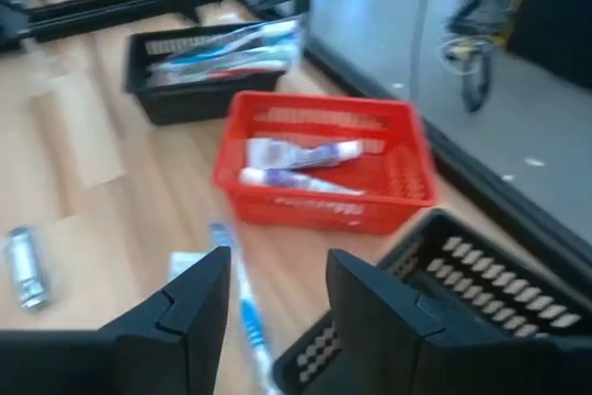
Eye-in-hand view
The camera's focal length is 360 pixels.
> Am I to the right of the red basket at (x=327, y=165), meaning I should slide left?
no
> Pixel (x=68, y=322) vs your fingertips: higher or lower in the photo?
lower
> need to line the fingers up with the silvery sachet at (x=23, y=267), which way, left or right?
left
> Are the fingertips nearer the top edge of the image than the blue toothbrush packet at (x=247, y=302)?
yes
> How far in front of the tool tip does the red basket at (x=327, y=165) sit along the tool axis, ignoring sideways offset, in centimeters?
21.3 centimeters
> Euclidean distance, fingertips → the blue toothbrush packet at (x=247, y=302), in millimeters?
140 millimeters
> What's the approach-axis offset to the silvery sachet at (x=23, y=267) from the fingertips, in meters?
0.131 meters
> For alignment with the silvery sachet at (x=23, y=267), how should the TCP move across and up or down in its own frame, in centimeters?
18.0 centimeters left / 8.3 centimeters down
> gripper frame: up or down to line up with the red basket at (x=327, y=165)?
down
